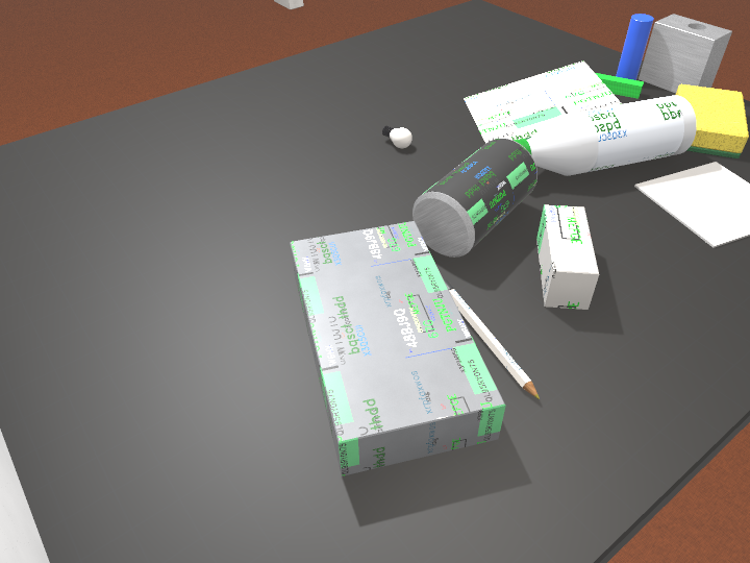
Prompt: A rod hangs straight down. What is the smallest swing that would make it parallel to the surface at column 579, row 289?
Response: 0 degrees

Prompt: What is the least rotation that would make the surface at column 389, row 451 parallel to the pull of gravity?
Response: 0 degrees

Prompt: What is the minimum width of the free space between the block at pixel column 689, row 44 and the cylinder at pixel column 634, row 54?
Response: 8 millimeters

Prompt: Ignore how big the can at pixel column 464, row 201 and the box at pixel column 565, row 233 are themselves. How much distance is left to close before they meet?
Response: 27 millimeters

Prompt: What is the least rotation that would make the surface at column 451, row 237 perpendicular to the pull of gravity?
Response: 90 degrees

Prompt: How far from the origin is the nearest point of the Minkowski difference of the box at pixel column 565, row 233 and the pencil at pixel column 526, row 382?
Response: 59 millimeters

